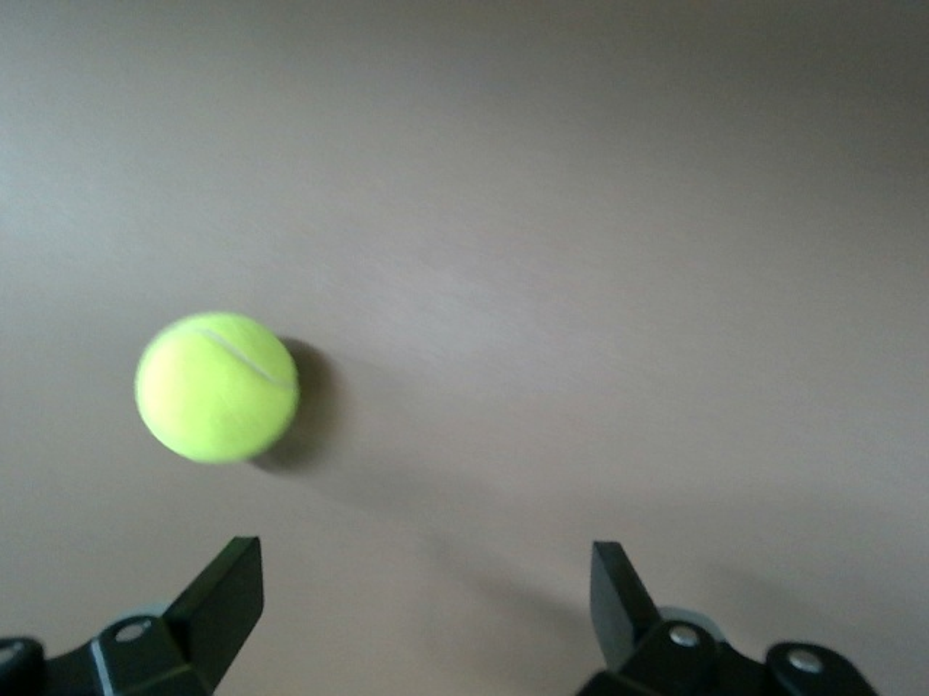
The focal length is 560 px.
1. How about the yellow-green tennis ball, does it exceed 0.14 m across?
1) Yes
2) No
2
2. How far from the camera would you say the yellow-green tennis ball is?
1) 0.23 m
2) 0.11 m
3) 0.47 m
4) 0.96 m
1
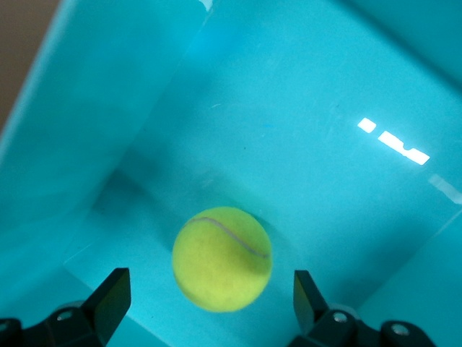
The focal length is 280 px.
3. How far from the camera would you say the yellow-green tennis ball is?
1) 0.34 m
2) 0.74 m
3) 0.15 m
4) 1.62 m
3
